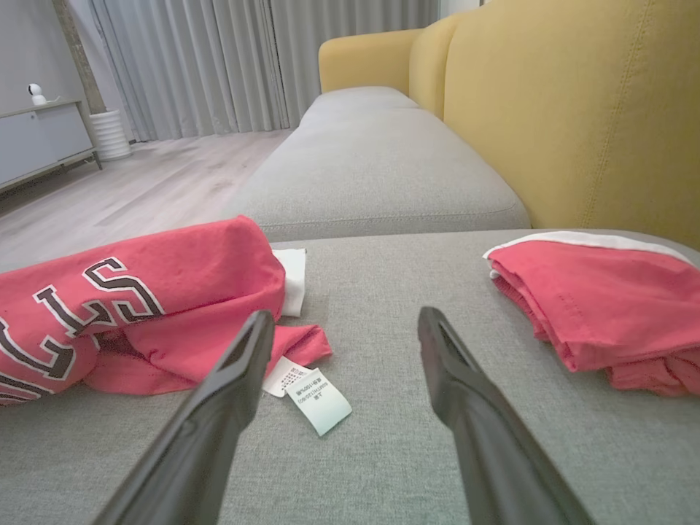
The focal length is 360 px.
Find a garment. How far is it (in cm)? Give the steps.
Pixel: (118, 318)
Endpoints: (63, 257), (89, 384)
Size in pixels = √((89 − 63)² + (384 − 257)²) = 130 px
Actual size ≈ 8.6 cm
Depth = focal length × actual size ÷ size in pixels = 360 × 8.6 ÷ 130 = 23.8 cm
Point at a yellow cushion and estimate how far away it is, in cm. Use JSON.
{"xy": [627, 103], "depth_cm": 43.7}
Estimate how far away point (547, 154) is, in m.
0.581
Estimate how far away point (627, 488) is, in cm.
16.4
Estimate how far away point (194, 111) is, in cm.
350.1
